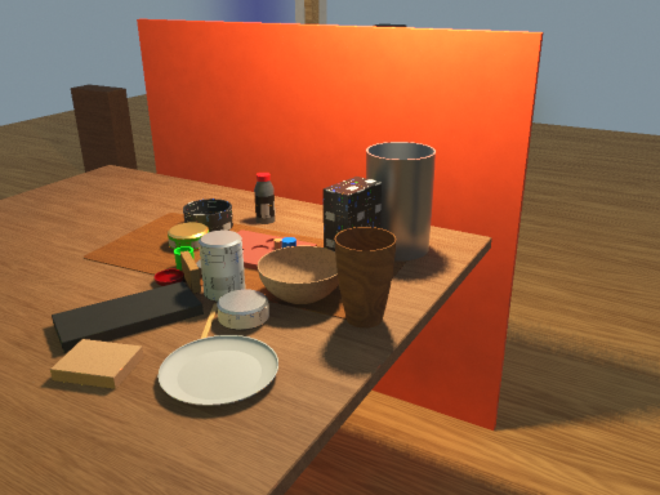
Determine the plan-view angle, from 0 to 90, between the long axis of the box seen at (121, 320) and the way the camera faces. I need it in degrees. 59
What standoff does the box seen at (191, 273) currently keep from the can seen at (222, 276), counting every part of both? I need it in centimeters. 0.7
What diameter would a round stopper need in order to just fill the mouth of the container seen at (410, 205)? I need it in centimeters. 12.9
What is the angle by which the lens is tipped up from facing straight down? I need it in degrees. 66
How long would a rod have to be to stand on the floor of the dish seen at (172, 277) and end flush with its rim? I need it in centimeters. 0.9
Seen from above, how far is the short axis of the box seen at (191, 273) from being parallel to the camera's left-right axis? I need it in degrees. 24
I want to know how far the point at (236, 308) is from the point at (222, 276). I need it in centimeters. 8.6
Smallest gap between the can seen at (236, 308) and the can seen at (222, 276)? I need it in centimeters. 1.7
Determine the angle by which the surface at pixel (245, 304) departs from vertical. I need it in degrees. 89
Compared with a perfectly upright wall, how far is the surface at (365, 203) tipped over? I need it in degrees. 0
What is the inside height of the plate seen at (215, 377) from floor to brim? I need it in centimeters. 1.2
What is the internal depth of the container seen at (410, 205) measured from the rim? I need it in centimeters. 20.6
